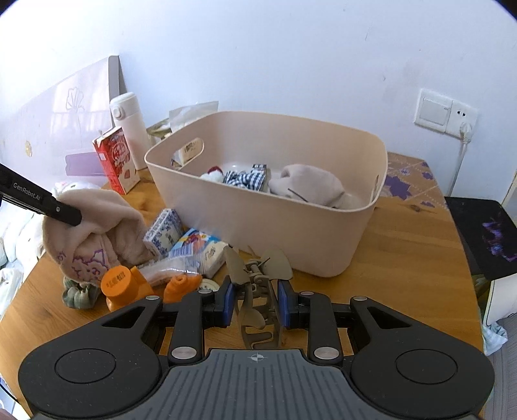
If the camera wanted to lean toward the orange bottle seen at (121, 283), which way would it lean, left or right?
left
Mirror the photo across its vertical centre line. From the orange bottle seen at (121, 283), which way is the tissue packet seen at (200, 247) now, right or left?
left
A tool is carried from the green scrunchie straight over to the tissue packet seen at (200, 247). Does it head right or left in the picture?
right
